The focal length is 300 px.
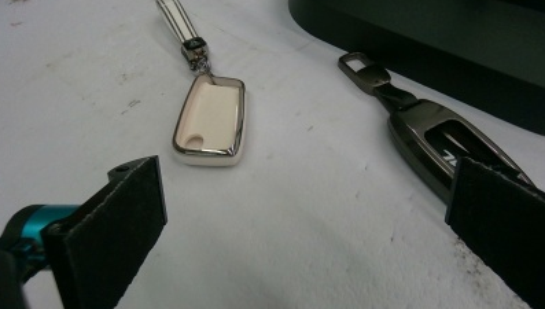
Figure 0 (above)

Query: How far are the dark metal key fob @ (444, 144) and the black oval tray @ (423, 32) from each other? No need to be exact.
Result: It's about 0.12 m.
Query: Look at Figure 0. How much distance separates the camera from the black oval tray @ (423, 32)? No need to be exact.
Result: 0.24 m.
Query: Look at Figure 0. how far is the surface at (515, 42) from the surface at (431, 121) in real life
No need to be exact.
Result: I'd say 0.13 m.
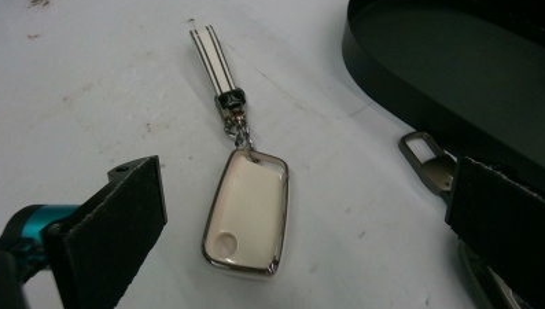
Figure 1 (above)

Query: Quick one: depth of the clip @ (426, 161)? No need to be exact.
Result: The camera is 0.17 m from the clip @ (426, 161).
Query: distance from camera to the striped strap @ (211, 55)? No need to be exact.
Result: 0.22 m.
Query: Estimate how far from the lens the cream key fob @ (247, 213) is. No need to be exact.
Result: Estimated at 0.16 m.
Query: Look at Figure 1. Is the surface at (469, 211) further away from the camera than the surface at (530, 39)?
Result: No
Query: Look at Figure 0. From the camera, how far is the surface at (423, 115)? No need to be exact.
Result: I'd say 0.17 m.
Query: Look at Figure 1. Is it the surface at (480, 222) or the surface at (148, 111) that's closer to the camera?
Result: The surface at (480, 222) is closer.
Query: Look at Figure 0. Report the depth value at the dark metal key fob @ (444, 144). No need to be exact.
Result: Roughly 0.16 m.
